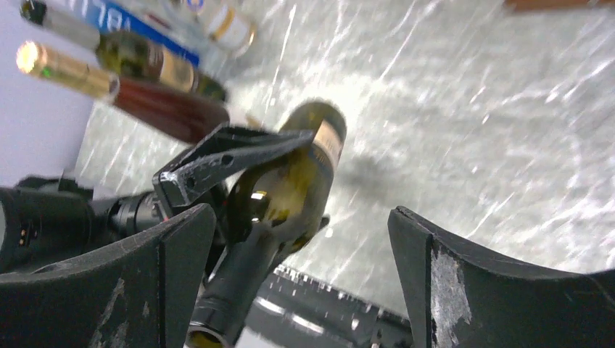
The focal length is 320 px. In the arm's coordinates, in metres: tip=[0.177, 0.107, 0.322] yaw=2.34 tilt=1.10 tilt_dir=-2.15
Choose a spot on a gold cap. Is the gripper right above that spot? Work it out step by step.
Gold cap: pixel (43, 63)
Where the gripper would land: (399, 223)
Gap right in the image ≈ -0.238 m
Gap up in the image ≈ 0.128 m
Image right, in the arm's axes = (cos(yaw), sin(yaw)) = (cos(2.34), sin(2.34)) = (-0.696, 0.718)
Image up, in the arm's axes = (-sin(yaw), cos(yaw)) = (-0.718, -0.696)
Move = gap right × image right + gap up × image up = -0.238 × (-0.696, 0.718) + 0.128 × (-0.718, -0.696) = (0.074, -0.260) m
New position = tip + move = (0.177, 0.107) + (0.074, -0.260) = (0.251, -0.153) m
Length of the move = √(0.074² + (-0.260)²) = 0.270 m
Lined up (within 0.02 m)? 0.270 ≥ 0.02, so no
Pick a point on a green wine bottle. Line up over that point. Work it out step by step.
Green wine bottle: pixel (131, 56)
Where the gripper would land: (399, 223)
Gap right in the image ≈ -0.318 m
Gap up in the image ≈ 0.223 m
Image right, in the arm's axes = (cos(yaw), sin(yaw)) = (cos(2.34), sin(2.34)) = (-0.696, 0.718)
Image up, in the arm's axes = (-sin(yaw), cos(yaw)) = (-0.718, -0.696)
Move = gap right × image right + gap up × image up = -0.318 × (-0.696, 0.718) + 0.223 × (-0.718, -0.696) = (0.061, -0.384) m
New position = tip + move = (0.177, 0.107) + (0.061, -0.384) = (0.238, -0.277) m
Length of the move = √(0.061² + (-0.384)²) = 0.389 m
Lined up already (within 0.02 m)? 0.389 ≥ 0.02, so no
